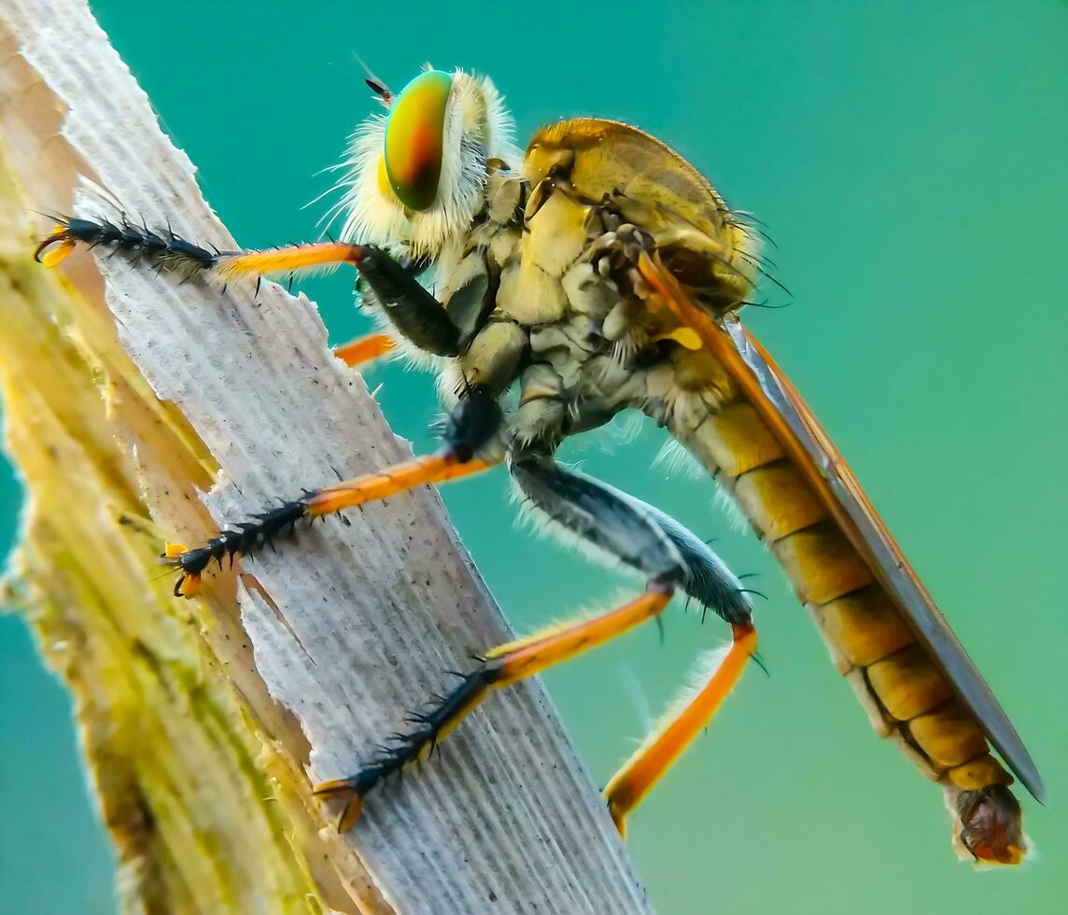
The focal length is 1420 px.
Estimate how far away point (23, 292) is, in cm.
2.6
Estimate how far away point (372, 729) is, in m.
0.024
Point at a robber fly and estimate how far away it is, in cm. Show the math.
Location: (583, 352)
Opposite edges: (351, 158), (1024, 838)
Span in pixels = √((1024 - 351)² + (838 - 158)²) = 957 px
Physical span ≈ 2.1 cm
Distance from the camera = focal length · physical span / span in pixels = 1420 · 2.1 / 957 = 3.1 cm
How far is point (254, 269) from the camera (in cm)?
2.7
